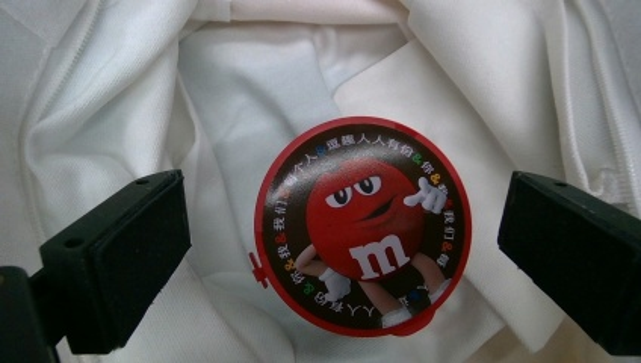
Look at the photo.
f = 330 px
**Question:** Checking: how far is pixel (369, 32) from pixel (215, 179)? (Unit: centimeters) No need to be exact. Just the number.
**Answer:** 12

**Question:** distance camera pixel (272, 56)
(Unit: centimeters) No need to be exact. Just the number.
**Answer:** 18

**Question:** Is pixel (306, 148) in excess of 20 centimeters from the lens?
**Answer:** no

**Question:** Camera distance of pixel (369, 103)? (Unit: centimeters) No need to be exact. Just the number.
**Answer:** 18

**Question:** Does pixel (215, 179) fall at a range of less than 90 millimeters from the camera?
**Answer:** no

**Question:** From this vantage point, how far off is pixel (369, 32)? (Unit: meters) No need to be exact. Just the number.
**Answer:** 0.18

